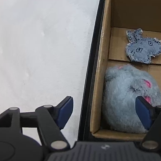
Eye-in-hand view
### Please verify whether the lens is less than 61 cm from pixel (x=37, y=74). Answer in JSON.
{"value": true}

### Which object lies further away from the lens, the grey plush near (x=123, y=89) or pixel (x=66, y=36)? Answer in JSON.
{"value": "pixel (x=66, y=36)"}

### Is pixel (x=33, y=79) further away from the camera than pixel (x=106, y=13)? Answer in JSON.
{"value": true}

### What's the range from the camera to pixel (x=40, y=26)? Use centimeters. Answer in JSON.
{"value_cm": 31.1}

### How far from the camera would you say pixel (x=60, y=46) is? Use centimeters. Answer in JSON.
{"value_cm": 28.7}

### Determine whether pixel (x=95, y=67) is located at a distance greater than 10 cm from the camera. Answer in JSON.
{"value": true}

